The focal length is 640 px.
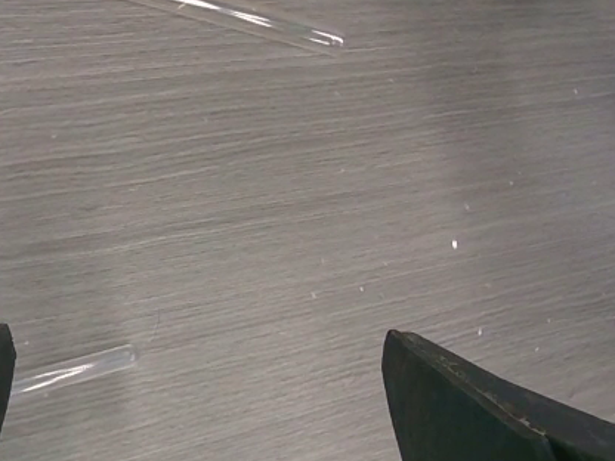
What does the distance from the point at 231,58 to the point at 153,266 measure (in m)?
0.143

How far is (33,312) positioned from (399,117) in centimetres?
27.5

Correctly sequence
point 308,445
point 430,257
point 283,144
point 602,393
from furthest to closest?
point 602,393 > point 430,257 > point 283,144 > point 308,445

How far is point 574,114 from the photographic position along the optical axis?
0.529 meters

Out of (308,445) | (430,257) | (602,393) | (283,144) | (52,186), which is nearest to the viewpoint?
(52,186)

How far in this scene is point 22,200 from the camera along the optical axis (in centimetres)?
33.6

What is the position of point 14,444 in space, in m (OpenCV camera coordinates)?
(-0.155, 0.113, 0.313)

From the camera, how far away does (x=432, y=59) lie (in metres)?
0.478

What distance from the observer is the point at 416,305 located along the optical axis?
1.434ft

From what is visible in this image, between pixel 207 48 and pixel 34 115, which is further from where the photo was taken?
pixel 207 48

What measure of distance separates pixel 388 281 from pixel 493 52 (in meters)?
0.198

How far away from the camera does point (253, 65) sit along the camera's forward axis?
414mm

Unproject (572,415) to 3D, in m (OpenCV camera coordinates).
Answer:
(0.038, 0.027, 0.097)

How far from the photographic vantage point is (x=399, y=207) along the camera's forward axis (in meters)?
0.445

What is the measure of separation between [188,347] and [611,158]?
0.369m

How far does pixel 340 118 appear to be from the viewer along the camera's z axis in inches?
17.16

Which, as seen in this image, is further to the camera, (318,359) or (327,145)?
(327,145)

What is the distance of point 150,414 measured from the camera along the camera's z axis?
347 mm

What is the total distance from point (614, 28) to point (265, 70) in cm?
31.5

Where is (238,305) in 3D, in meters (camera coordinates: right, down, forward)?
(-0.042, 0.045, 0.382)

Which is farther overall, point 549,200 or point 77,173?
point 549,200

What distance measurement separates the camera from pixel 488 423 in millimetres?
97

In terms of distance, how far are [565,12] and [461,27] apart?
0.104 metres
